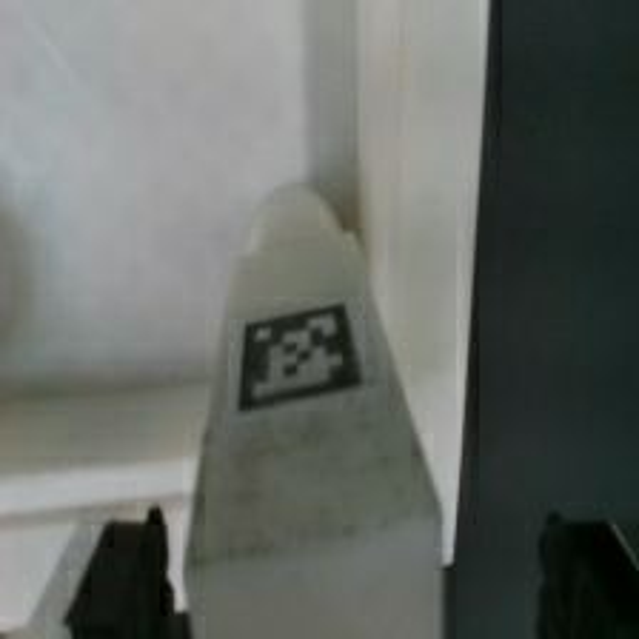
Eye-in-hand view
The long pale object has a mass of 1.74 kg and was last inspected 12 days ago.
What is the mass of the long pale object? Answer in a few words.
1.74 kg
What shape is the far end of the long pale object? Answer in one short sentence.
Its far end is rounded.
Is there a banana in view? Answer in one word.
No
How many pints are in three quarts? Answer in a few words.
Six pints
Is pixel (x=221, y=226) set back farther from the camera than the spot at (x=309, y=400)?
Yes.
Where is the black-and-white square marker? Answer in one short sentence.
It is on top of the long pale object in the middle.
